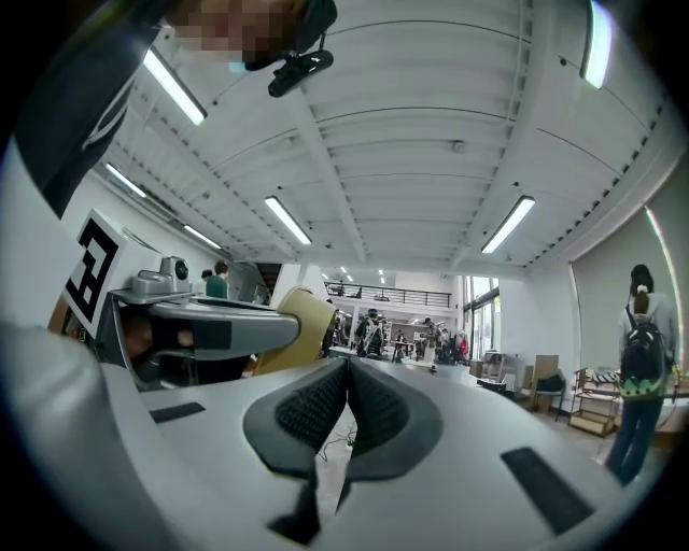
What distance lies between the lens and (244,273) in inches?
198.99

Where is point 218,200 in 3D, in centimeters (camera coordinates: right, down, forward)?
(-268.3, -158.9, 267.9)

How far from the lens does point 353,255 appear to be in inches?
154.65

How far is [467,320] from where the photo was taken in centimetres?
544.8

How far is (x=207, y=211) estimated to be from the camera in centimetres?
308.8

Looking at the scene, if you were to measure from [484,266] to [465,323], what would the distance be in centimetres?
358.7

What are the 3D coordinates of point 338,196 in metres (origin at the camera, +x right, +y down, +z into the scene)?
(-0.120, -1.105, 2.091)

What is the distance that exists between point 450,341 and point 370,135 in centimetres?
745.2

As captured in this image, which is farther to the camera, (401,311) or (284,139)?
(401,311)

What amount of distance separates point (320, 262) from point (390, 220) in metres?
2.170

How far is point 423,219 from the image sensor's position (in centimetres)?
234.0

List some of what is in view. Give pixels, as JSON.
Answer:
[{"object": "container", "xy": [307, 316]}]

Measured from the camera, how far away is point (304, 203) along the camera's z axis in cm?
254.4

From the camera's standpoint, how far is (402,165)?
1.599 meters

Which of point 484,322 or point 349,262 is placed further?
point 484,322

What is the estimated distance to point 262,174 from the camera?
2.026 m

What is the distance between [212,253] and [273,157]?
438.6 centimetres

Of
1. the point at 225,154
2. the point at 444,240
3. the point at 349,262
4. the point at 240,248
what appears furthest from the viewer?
the point at 240,248
